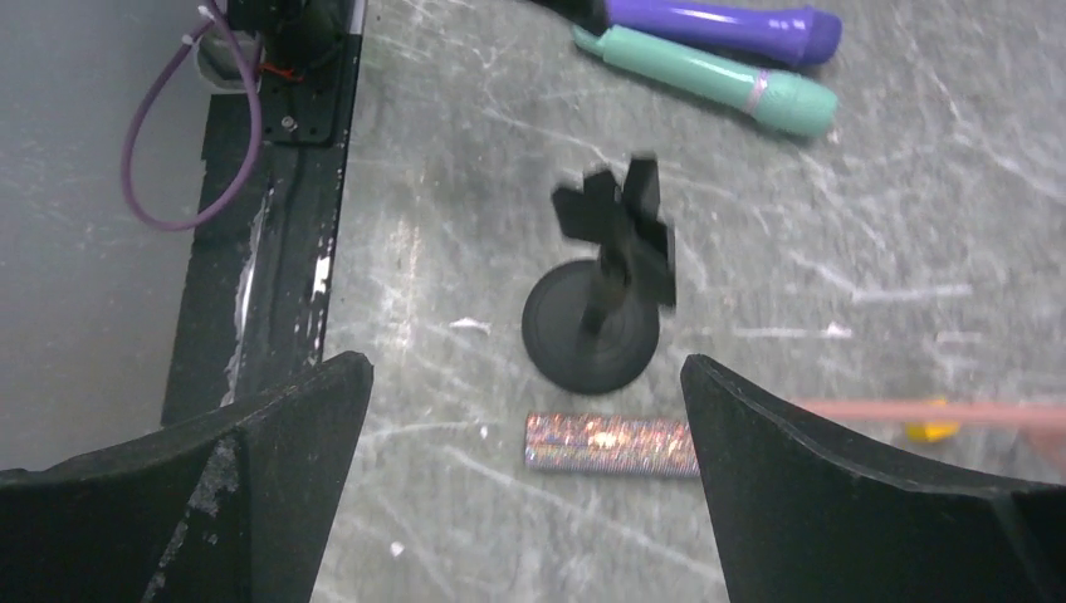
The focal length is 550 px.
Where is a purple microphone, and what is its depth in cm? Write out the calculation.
Position in the image: (793, 34)
Opposite edges: (634, 29), (840, 38)
Size in pixels = √((840 - 634)² + (38 - 29)²) = 206 px
Real size ≈ 17.6 cm
Distance = focal length · real size / size in pixels = 550 · 17.6 / 206 = 47.0 cm
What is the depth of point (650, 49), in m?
0.474
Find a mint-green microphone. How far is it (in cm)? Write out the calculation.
Position in the image: (790, 103)
Opposite edges: (575, 41), (833, 115)
Size in pixels = √((833 - 575)² + (115 - 41)²) = 268 px
Real size ≈ 23.1 cm
Distance = focal length · real size / size in pixels = 550 · 23.1 / 268 = 47.4 cm
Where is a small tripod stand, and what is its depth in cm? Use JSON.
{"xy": [616, 346], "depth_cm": 42.6}
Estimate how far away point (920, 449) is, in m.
0.423
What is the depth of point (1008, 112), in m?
0.493
